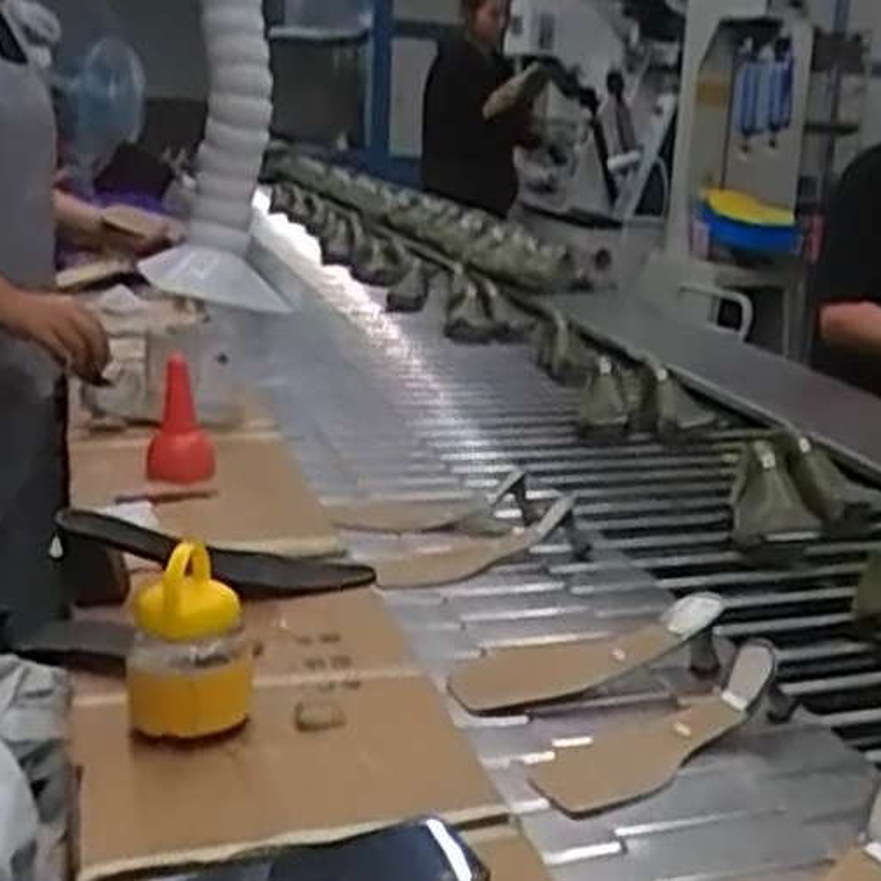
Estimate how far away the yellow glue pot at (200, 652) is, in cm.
88.8
